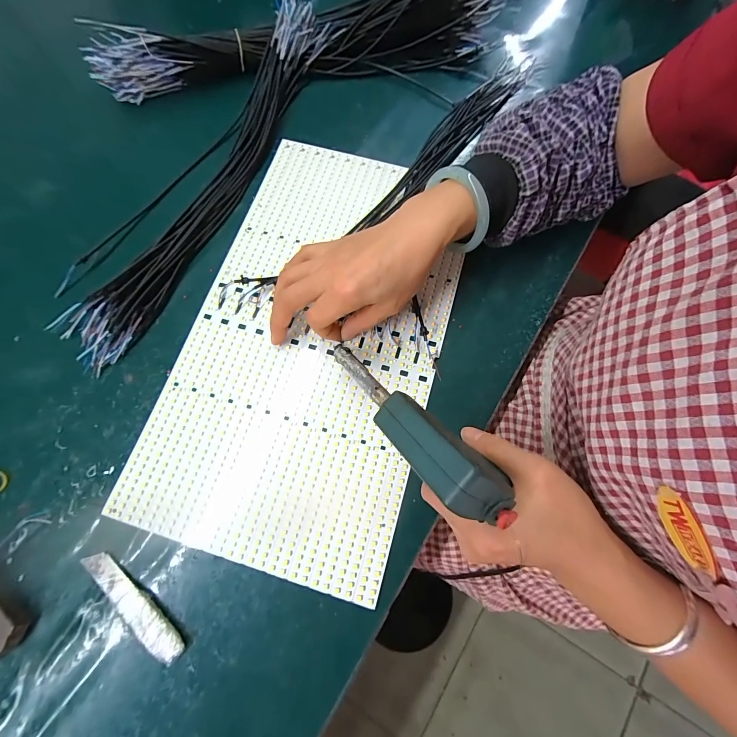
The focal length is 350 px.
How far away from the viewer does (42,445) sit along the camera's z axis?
1.000 ft

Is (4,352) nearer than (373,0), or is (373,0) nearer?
(4,352)

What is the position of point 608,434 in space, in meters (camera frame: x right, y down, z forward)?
(0.145, 0.040, 0.210)

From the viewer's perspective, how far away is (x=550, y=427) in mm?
334

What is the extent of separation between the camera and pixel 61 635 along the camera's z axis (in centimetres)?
26.6

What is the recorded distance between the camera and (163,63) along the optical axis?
1.289ft

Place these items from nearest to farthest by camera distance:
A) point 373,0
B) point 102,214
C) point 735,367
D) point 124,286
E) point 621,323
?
point 735,367 → point 621,323 → point 124,286 → point 102,214 → point 373,0

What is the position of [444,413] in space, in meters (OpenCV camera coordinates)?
(0.069, 0.041, 0.315)

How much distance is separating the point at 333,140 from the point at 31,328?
37.3 centimetres

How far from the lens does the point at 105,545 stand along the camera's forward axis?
0.921ft

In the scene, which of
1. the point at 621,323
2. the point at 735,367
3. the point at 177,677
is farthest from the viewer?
the point at 177,677

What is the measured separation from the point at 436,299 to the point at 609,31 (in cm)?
52.9

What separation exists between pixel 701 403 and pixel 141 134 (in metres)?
0.561

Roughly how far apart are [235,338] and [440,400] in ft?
0.667

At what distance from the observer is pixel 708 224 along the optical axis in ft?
0.568

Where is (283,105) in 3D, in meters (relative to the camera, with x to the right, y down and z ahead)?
(-0.103, -0.320, 0.421)

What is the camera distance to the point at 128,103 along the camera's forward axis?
1.358ft

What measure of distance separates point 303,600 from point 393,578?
0.238ft

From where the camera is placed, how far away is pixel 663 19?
0.480 metres

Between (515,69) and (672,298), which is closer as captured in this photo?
(672,298)

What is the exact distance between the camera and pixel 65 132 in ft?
1.265

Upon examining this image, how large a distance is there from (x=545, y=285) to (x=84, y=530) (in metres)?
0.471
